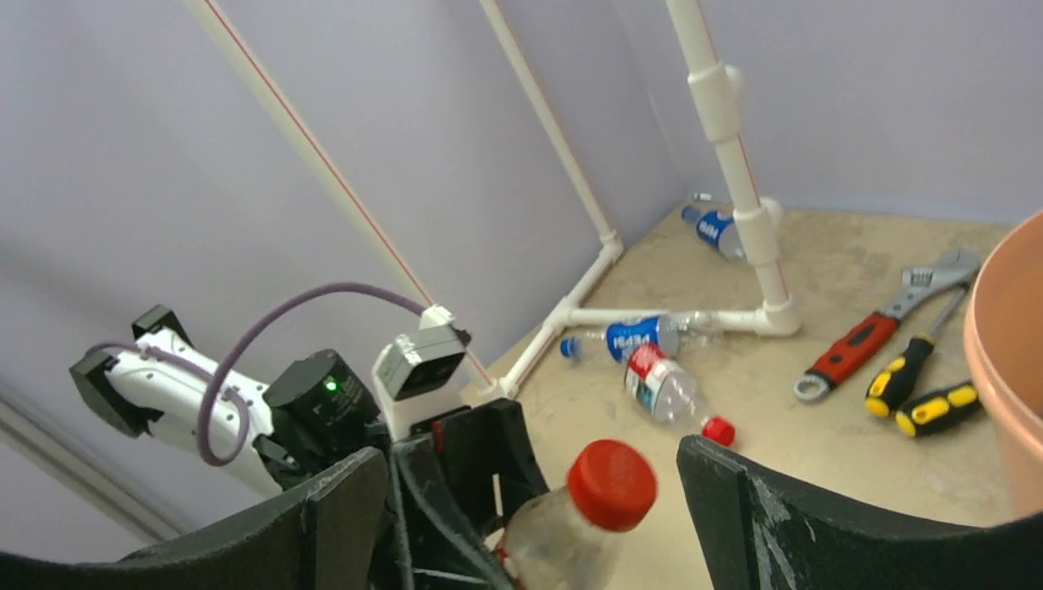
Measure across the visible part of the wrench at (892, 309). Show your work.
Real size ≈ 21.6 cm
Endpoints: (793, 389), (966, 251)
Size in the image = sqrt((966 - 793)^2 + (389 - 251)^2) = 221 px
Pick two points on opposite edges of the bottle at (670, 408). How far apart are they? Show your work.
Real size ≈ 5.7 cm
Endpoints: (657, 422), (696, 383)
Size in the image = sqrt((696 - 657)^2 + (422 - 383)^2) = 55 px
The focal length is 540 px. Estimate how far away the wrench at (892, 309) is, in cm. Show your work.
Depth = focal length * real size / size in the image = 540 * 21.6 / 221 = 52.8 cm
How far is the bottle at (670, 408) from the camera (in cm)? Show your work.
Depth = focal length * real size / size in the image = 540 * 5.7 / 55 = 56.0 cm
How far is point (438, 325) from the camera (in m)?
0.34
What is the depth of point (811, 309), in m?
0.55
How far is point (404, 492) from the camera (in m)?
0.30
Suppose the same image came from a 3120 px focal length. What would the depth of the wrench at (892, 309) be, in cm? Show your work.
Depth = focal length * real size / size in the image = 3120 * 21.6 / 221 = 304.9 cm
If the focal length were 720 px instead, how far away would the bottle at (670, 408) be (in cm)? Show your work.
Depth = focal length * real size / size in the image = 720 * 5.7 / 55 = 74.6 cm
